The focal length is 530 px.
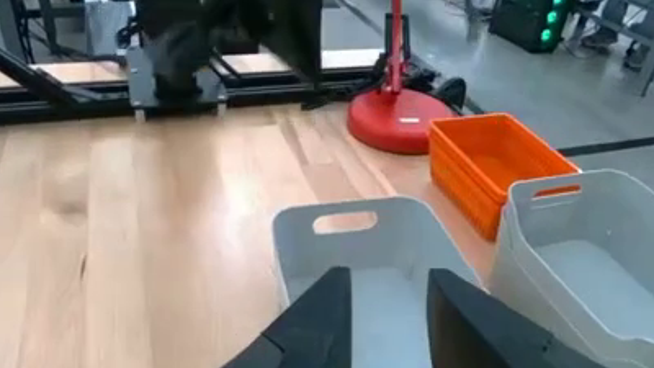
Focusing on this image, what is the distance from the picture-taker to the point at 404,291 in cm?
48.3

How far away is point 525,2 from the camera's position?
147.97 inches

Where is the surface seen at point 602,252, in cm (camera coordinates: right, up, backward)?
(27.6, -6.9, -51.7)

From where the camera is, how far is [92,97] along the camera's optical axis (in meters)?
0.69

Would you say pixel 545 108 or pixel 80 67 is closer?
pixel 80 67

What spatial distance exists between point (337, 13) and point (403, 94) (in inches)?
126.42

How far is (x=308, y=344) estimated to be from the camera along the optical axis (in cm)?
7.1

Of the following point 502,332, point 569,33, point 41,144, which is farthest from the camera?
point 569,33

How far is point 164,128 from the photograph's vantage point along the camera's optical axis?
2.267ft

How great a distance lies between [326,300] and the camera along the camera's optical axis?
0.09 m

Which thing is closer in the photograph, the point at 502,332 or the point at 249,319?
the point at 502,332

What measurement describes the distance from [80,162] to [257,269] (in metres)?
0.27

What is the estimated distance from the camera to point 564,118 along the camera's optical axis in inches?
112.78

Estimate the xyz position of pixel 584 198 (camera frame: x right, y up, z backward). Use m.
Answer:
(0.250, -0.014, -0.504)

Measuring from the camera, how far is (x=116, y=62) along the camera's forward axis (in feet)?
2.69

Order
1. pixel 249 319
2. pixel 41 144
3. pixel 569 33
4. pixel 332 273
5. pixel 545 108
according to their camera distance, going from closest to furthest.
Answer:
pixel 332 273, pixel 249 319, pixel 41 144, pixel 545 108, pixel 569 33

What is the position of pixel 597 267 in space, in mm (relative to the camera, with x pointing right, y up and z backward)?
(263, -81, -502)

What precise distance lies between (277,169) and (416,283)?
0.23 m

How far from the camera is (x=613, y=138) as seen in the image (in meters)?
2.71

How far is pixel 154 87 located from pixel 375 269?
16.38 inches

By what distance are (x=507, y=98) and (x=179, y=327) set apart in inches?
113.58

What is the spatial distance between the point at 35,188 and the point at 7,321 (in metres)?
0.19

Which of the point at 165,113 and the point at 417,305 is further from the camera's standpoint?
the point at 165,113
